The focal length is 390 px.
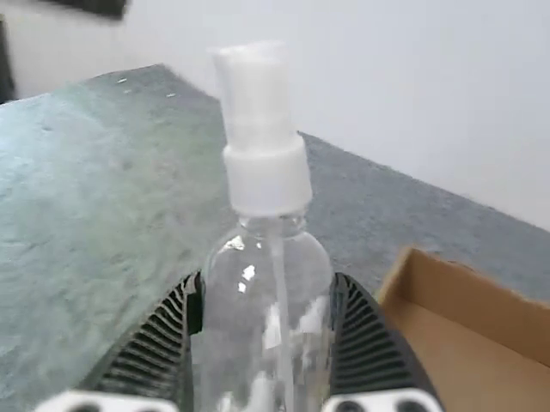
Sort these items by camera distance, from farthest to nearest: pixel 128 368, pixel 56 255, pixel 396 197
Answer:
pixel 396 197 → pixel 56 255 → pixel 128 368

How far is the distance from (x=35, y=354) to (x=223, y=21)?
55.8 centimetres

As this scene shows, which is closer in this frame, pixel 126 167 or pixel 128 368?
pixel 128 368

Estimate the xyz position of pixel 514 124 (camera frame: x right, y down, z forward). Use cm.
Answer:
(27.1, -9.6, 45.5)

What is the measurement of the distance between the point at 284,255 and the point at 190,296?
0.03 meters

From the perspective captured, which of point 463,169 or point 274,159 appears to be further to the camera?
point 463,169

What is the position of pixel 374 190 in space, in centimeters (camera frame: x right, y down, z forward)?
(12.1, -2.2, 51.4)

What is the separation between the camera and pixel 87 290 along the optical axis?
1.044 feet

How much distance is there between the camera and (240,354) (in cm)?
12.4

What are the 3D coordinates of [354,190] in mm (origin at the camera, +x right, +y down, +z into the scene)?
(94, -22, 510)

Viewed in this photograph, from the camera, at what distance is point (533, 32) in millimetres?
402

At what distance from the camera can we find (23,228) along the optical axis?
0.36 metres

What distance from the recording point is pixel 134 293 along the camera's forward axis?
324 millimetres

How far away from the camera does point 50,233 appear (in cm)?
36.4

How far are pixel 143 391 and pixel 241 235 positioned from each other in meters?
0.05

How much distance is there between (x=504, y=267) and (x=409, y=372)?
0.41m

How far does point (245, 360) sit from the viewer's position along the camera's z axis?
124 millimetres

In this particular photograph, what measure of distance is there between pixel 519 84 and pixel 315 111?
0.905ft

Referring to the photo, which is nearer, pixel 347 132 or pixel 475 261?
pixel 475 261

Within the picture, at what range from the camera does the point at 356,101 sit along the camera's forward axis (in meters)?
0.56

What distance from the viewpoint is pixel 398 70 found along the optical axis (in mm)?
509

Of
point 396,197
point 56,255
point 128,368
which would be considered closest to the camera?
point 128,368

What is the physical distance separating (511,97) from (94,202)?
1.559 feet
